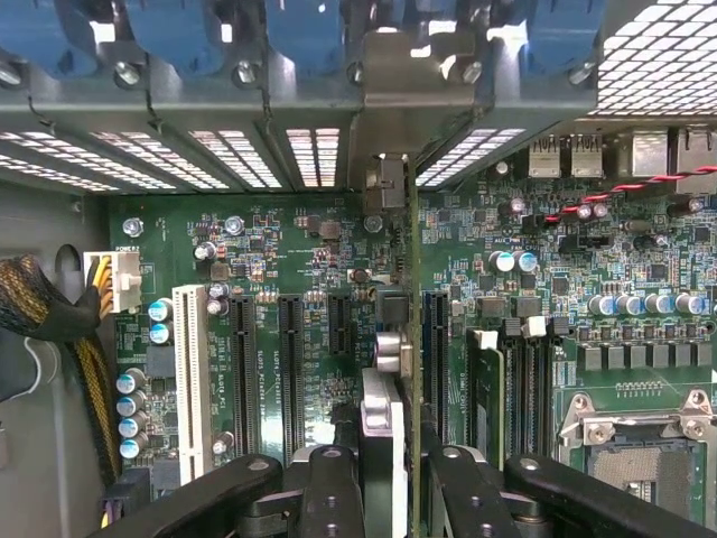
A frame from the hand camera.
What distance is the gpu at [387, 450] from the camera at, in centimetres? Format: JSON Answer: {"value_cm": 11.4}
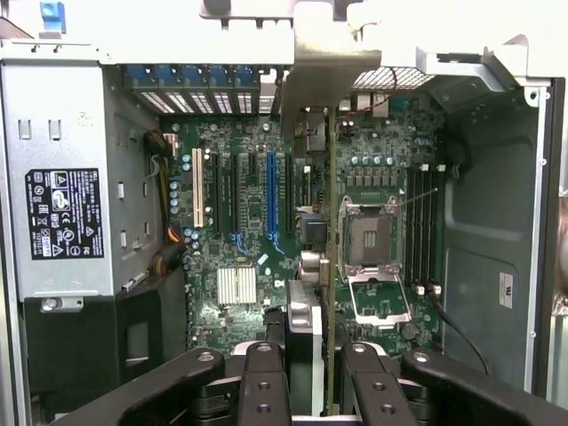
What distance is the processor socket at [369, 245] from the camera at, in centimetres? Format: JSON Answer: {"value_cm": 41.2}
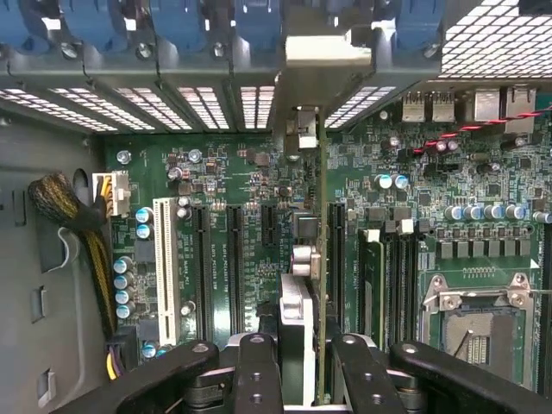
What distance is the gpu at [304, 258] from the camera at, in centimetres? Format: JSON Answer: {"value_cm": 13.6}
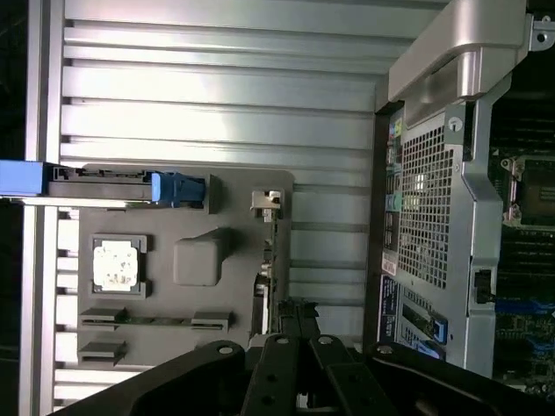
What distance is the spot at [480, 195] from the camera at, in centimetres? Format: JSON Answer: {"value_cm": 19.8}
